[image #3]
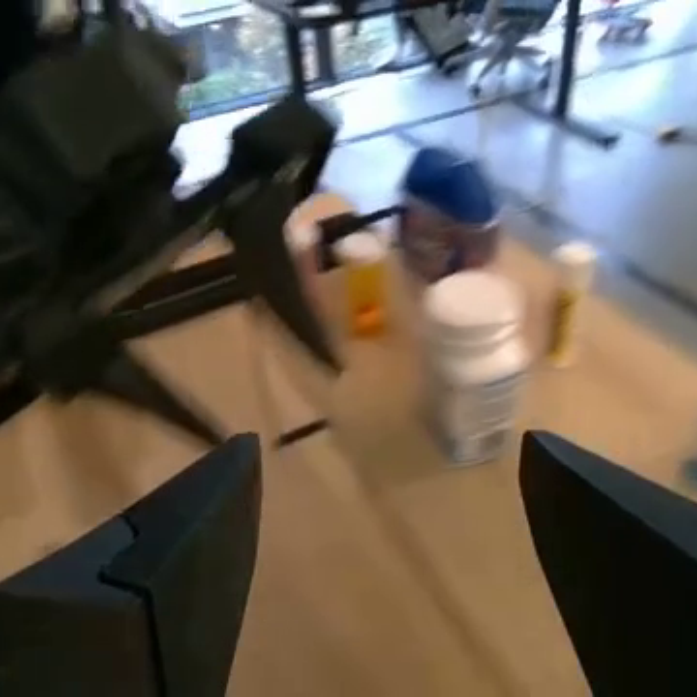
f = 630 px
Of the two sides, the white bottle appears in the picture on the right.
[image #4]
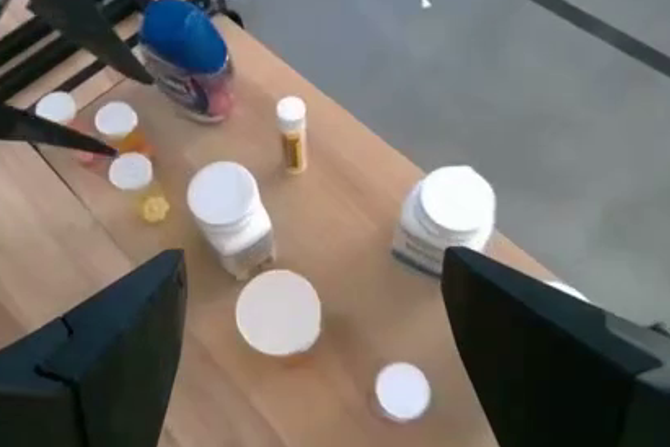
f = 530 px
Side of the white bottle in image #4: left.
